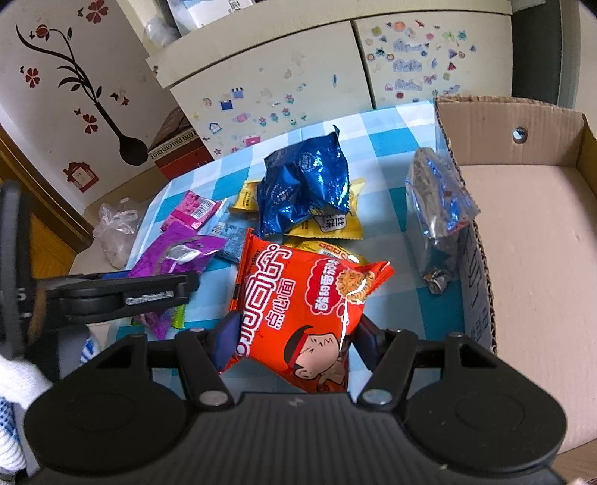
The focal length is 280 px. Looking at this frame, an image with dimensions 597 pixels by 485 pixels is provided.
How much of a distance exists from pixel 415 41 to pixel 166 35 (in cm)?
34.1

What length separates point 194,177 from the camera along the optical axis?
0.412 meters

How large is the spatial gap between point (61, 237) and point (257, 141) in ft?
3.924

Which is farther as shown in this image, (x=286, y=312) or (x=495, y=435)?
(x=286, y=312)

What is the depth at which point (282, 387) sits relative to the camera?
0.612ft

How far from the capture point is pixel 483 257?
0.389 feet

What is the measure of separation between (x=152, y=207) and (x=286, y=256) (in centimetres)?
36.4

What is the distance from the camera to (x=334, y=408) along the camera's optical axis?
0.053m

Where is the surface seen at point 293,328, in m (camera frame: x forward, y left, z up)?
(0.123, 0.001, -0.035)

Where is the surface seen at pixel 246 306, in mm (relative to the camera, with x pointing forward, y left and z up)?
(134, 24, -27)

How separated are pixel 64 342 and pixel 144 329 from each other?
0.148 meters

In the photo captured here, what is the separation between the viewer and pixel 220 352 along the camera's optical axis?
4.04 inches

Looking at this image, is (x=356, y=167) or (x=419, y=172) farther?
(x=356, y=167)

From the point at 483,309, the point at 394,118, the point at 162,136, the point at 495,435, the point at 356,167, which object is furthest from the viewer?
the point at 162,136

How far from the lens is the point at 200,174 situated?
410 millimetres

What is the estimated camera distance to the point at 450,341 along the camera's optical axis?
78mm

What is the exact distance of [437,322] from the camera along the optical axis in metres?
0.173

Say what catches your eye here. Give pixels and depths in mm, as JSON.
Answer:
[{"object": "cardboard box", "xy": [522, 231], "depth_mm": 172}, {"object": "yellow packets", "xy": [328, 224], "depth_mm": 241}, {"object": "red noodle packet", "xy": [302, 309], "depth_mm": 126}]
